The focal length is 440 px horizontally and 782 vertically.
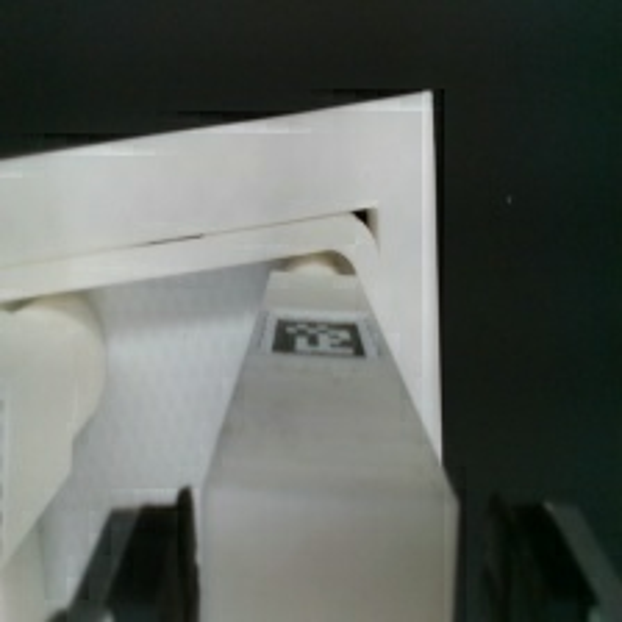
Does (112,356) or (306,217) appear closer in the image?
(306,217)

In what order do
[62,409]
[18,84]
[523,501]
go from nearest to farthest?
[62,409] → [18,84] → [523,501]

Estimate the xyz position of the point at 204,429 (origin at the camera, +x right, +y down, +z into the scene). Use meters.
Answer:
(-0.048, 0.030, 0.189)

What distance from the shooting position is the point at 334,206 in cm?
15.6

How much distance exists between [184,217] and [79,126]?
0.184ft

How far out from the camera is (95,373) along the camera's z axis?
0.566 feet

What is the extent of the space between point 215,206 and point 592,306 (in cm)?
16.0

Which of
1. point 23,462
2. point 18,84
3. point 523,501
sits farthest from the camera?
point 523,501

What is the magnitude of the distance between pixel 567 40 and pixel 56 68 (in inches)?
8.02

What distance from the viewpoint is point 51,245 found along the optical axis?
155 mm

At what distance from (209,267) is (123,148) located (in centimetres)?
3.7

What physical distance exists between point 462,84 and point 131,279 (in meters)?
0.13

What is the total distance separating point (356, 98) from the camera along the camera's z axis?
0.18 m

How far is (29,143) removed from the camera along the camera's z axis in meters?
0.17

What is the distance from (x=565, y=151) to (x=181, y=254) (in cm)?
15.5

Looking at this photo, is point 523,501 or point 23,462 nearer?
point 23,462

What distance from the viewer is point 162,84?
17.5 centimetres

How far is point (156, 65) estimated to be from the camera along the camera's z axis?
17.4 centimetres

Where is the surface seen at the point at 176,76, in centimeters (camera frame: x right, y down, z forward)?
(-5.5, -5.1, 17.5)

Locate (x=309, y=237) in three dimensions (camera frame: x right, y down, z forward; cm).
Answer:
(-0.2, -1.4, 15.6)

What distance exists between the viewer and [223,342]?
18.5cm

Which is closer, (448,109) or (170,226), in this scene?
(170,226)

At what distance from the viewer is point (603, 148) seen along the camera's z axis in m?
0.18
